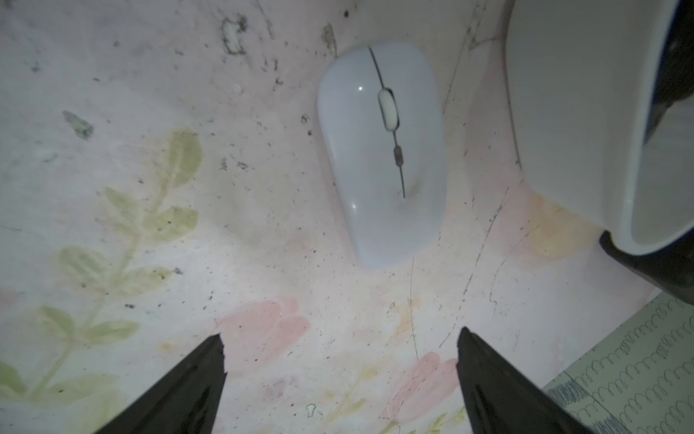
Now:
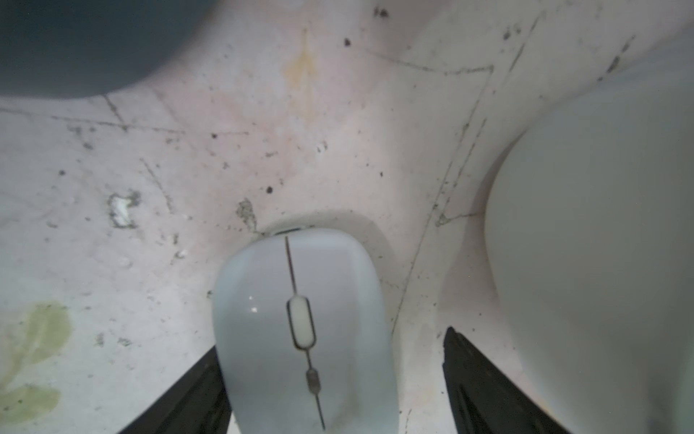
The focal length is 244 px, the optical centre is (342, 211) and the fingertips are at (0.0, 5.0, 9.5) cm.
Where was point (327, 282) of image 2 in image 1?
[405, 78]
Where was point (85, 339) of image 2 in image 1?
[212, 163]
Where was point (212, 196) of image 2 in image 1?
[303, 21]
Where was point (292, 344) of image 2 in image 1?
[383, 126]
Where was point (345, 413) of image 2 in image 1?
[418, 184]
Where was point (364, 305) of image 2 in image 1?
[429, 100]
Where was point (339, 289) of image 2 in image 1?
[413, 85]
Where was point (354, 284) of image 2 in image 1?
[423, 82]
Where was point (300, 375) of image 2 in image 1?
[390, 152]
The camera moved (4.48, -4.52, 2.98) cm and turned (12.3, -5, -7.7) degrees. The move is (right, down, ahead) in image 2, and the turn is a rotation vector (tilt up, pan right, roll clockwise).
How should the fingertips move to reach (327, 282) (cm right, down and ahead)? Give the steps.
In image 1: (405, 78)
Lens distortion: small, but non-square pixels can throw off triangulation
Estimated depth ≈ 7.6 cm
Right of the camera = (x - centre x) × depth / focal length = (327 - 342) × 7.6 / 244 = -0.5 cm
Down from the camera = (y - centre y) × depth / focal length = (282 - 211) × 7.6 / 244 = 2.2 cm
Offset = (right, down, depth) - fingertips = (-0.5, 2.2, 7.6) - (0.0, 5.0, 9.5) = (-0.5, -2.8, -1.9) cm
Is that point where the fingertips would close? no
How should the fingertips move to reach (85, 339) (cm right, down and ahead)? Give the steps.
In image 1: (212, 163)
Lens distortion: small
With the camera's turn undone = (212, 163) rotated by (-12.3, 5, 7.7) degrees = (245, 202)
Shift in x = 245 - 85 = 160 px
Pixels from centre = 245 - 342 = -97 px
Depth = (focal length × move right - pixels from centre × move ahead) / shift = (244 × 4.48 - (-97) × 2.98) / 160 = (1093.12 - (-289.06)) / 160 = 1382.18 / 160 = 8.6 cm
Right of the camera ≈ -9.1 cm
Down from the camera ≈ 4.3 cm
Offset = (right, down, depth) - fingertips = (-9.1, 4.3, 8.6) - (0.0, 5.0, 9.5) = (-9.1, -0.7, -0.9) cm
Is that point where the fingertips would close? no
